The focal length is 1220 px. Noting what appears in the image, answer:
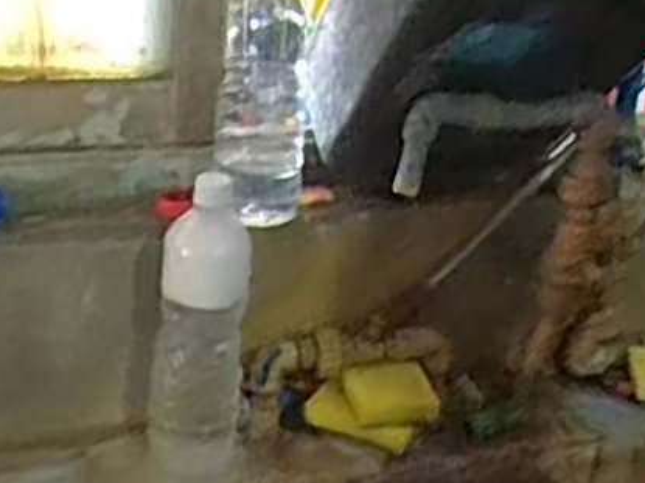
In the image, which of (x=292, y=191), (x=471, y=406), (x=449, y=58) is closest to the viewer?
(x=449, y=58)

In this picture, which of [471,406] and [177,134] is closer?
[177,134]

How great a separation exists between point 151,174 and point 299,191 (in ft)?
0.482

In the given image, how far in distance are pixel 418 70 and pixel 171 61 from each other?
0.846ft

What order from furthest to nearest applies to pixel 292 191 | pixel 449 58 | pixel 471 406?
1. pixel 471 406
2. pixel 292 191
3. pixel 449 58

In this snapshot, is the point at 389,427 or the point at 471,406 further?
the point at 471,406

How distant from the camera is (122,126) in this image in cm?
116.9

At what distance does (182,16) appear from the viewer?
1.153m

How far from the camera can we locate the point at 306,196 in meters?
1.210

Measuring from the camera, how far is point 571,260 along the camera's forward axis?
1.171 metres

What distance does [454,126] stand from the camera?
1090 mm

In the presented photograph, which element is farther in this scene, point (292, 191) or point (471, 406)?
point (471, 406)

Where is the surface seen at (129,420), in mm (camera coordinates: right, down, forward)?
(-183, 170, 1174)

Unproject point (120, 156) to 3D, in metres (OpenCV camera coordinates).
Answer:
(-0.193, -0.082, 1.178)

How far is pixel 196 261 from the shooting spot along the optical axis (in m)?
1.070

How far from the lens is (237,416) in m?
1.204

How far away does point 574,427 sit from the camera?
1.377 m

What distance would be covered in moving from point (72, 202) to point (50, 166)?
1.60 inches

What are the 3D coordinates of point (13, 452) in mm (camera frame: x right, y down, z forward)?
(-281, 193, 1131)

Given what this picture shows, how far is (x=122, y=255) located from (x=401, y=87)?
0.306 metres

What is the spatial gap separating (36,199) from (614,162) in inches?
24.11

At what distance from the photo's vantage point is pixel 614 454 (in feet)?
4.482

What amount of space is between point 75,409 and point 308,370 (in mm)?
223
